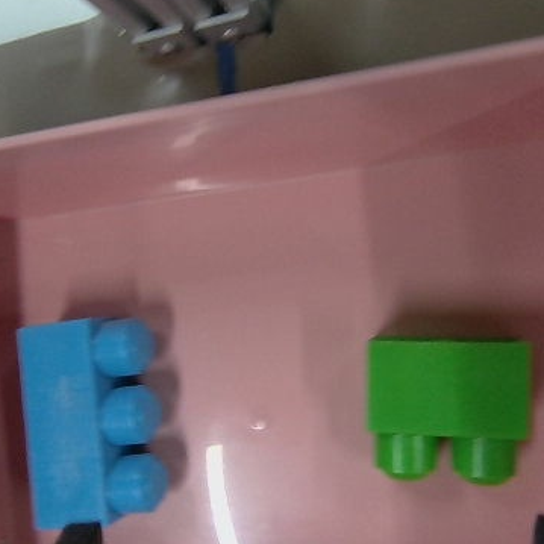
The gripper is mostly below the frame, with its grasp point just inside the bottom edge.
Prompt: For alignment with the blue brick, would you move the gripper left or right?
Response: Left

Prompt: Is the blue brick still farther away than 300mm along the line the tool tip is pointing? Yes or no?
Response: No

